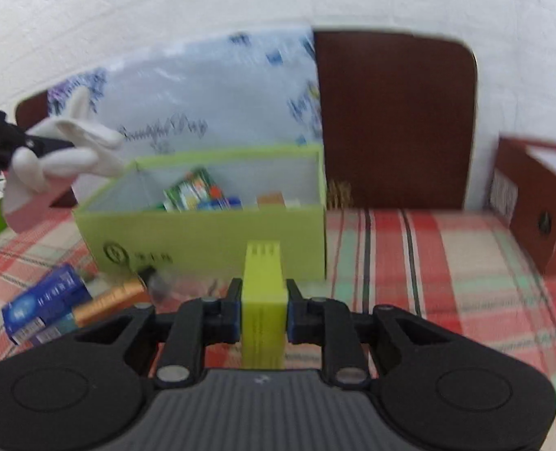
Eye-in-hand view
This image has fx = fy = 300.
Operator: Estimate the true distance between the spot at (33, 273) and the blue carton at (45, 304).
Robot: 0.161 m
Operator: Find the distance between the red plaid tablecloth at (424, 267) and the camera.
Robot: 0.293 m
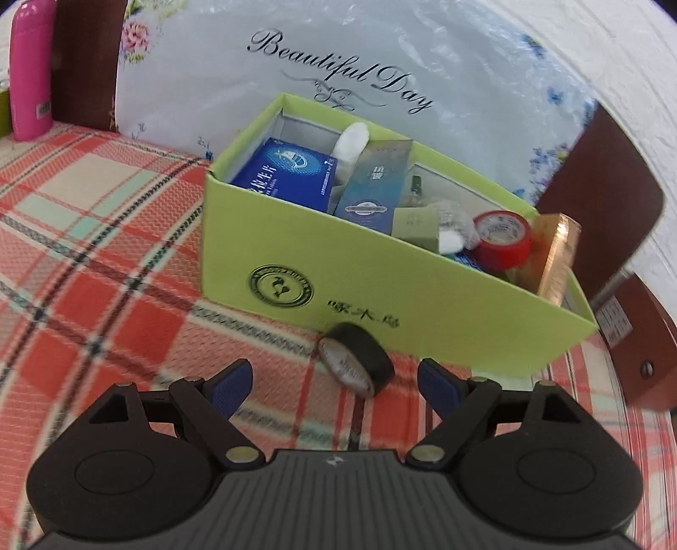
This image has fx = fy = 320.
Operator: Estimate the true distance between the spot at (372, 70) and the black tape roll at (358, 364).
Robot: 0.236 m
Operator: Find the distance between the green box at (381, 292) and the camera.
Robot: 0.164 m
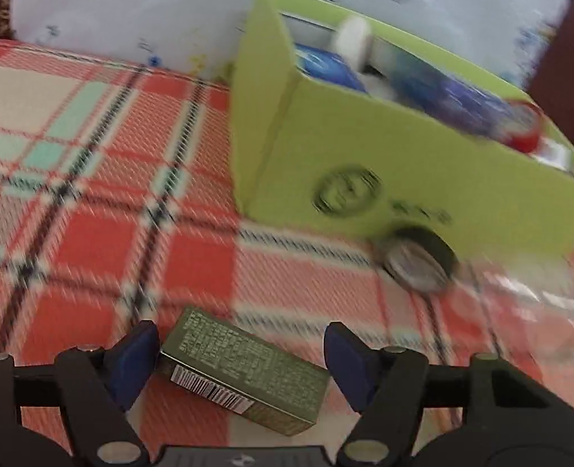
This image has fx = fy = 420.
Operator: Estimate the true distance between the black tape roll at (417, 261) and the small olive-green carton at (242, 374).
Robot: 0.125 m
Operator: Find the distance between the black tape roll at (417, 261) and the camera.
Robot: 0.221 m
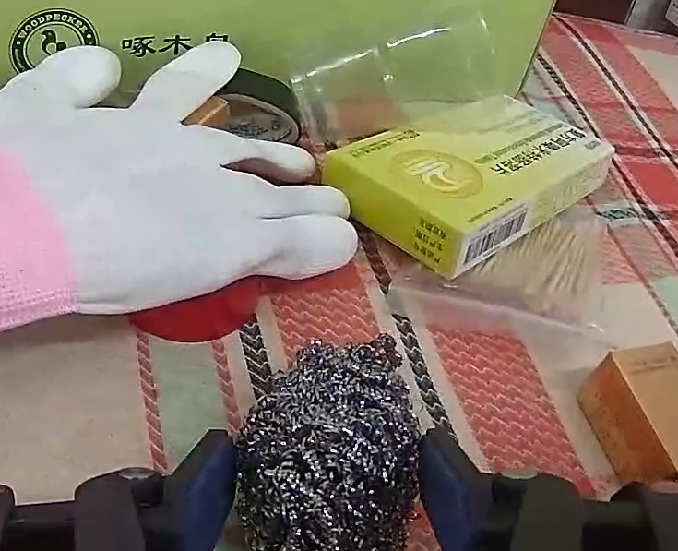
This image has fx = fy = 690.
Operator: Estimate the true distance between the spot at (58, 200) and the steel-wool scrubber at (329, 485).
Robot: 0.107 m
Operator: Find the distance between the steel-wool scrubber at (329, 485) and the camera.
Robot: 0.133 m
